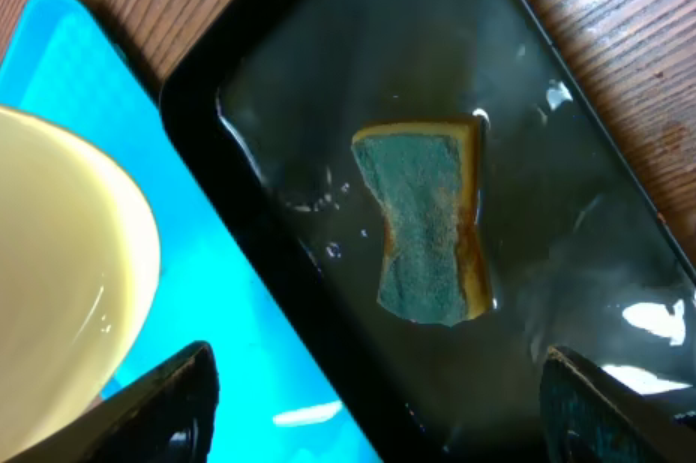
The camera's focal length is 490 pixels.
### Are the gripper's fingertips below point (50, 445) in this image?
no

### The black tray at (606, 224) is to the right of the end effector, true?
yes

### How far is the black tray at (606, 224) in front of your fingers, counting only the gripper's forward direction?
10.9 centimeters

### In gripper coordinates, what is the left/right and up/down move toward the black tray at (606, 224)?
9.6 centimeters to the right / 2.6 centimeters down

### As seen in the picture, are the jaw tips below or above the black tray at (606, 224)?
below

